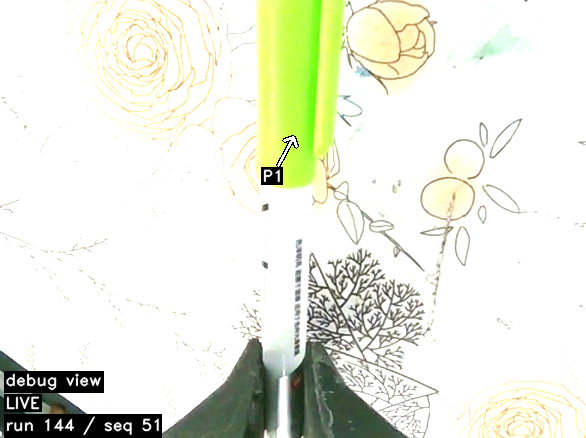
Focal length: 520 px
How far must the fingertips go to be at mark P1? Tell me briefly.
7.4 cm in a straight line.
